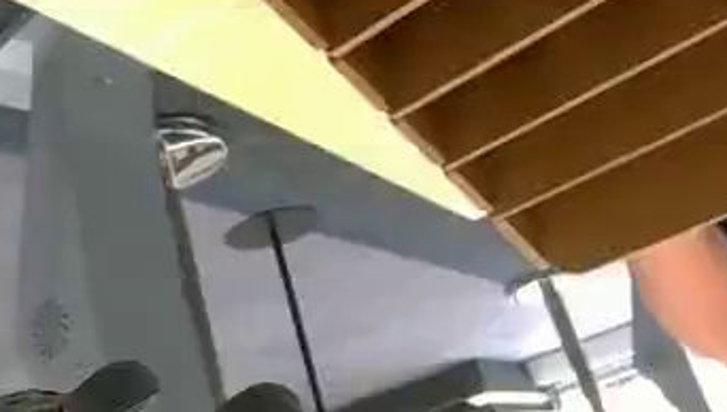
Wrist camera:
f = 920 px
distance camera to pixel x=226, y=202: 95 inches
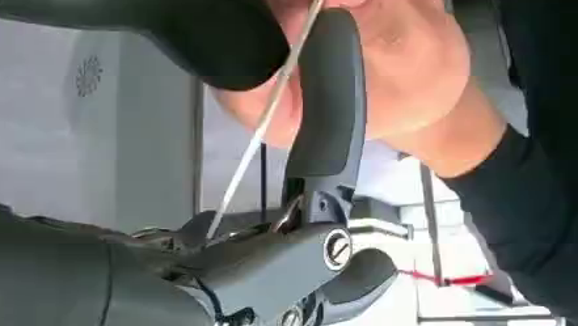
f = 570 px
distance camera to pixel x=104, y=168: 45 inches
